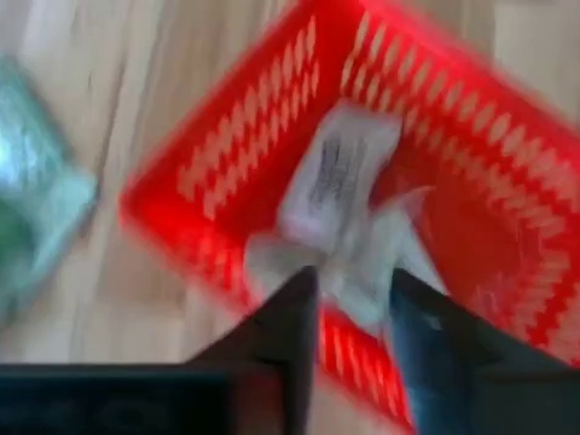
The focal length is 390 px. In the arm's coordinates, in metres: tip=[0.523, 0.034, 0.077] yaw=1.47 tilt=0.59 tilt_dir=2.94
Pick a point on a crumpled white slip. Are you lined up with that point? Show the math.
Crumpled white slip: at (344, 207)
Where the gripper would land: (338, 298)
Gap right in the image ≈ 0.003 m
Gap up in the image ≈ 0.040 m
Image right, in the arm's axes = (cos(yaw), sin(yaw)) = (cos(1.47), sin(1.47)) = (0.101, 0.995)
Image up, in the arm's axes = (-sin(yaw), cos(yaw)) = (-0.995, 0.101)
Move = gap right · image right + gap up · image up = 0.003 · (0.101, 0.995) + 0.040 · (-0.995, 0.101) = (-0.039, 0.007) m
Goal = tip + move = (0.523, 0.034) + (-0.039, 0.007) = (0.484, 0.041) m
Length of the move = √((-0.039)² + 0.007²) = 0.040 m
Lined up (within 0.02 m)? 0.040 ≥ 0.02, so no
